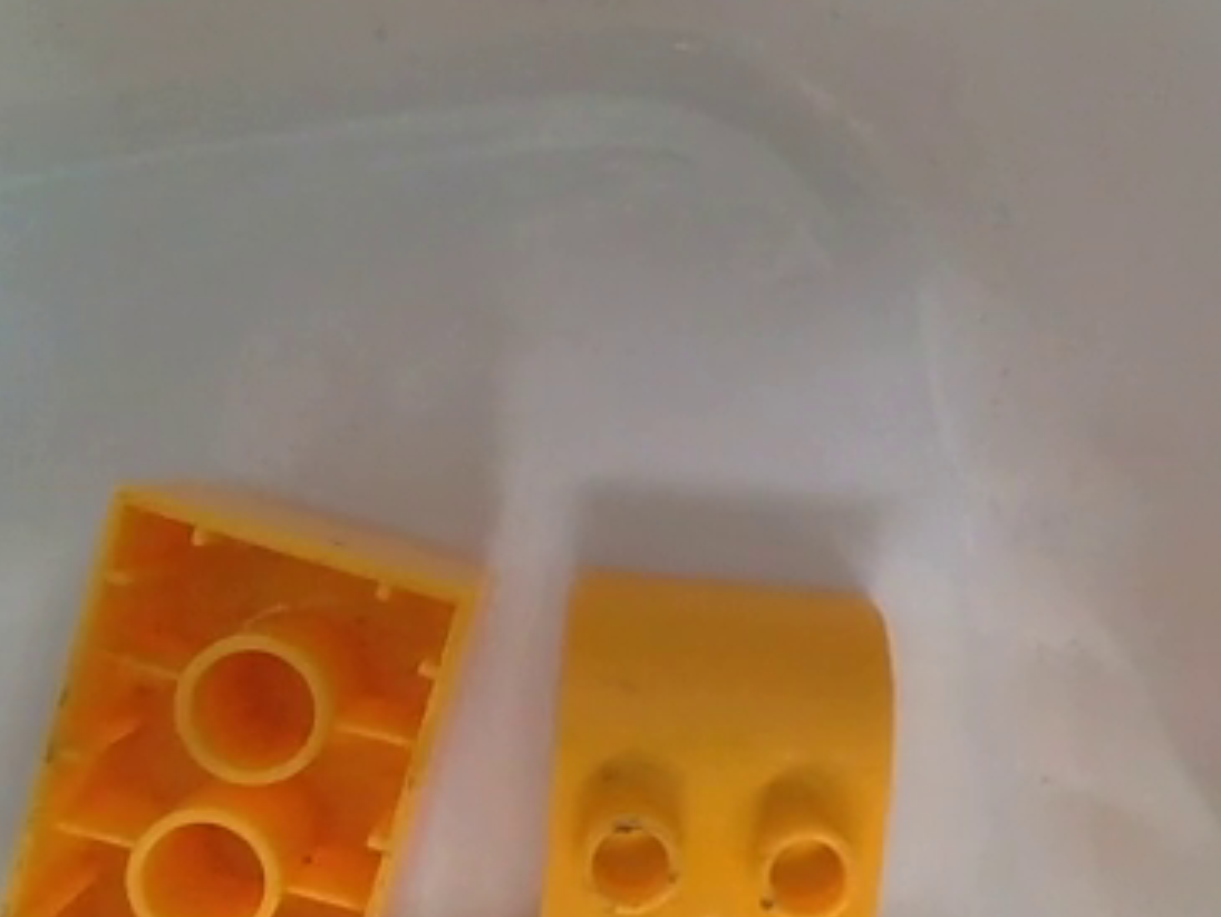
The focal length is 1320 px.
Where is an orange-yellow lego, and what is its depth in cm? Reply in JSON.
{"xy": [262, 671], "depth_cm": 11.7}
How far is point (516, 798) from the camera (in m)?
0.138
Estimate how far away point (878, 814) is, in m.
0.125
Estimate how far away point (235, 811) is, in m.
0.114
